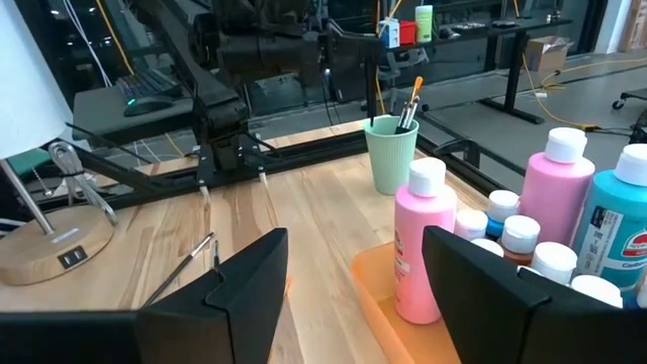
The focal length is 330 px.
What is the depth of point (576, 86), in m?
3.506
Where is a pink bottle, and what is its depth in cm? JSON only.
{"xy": [560, 171], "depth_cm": 27.4}
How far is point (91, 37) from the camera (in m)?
2.843
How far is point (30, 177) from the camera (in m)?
2.783
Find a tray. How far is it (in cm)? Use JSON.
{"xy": [419, 344], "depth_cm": 30.1}
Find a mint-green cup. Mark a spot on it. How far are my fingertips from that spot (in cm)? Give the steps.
Where the fingertips would meet: at (361, 238), depth ~ 10.9 cm
Mint-green cup: at (391, 148), depth ~ 47.4 cm
Ahead = object depth - fingertip depth = 47.4 - 10.9 = 36.5 cm
Right of the fingertips ~ 7.9 cm
Down from the fingertips ~ -6.8 cm
Straight-line distance = sqrt(ahead**2 + right**2 + down**2) = sqrt(36.5**2 + 7.9**2 + (-6.8)**2) = 38.0 cm
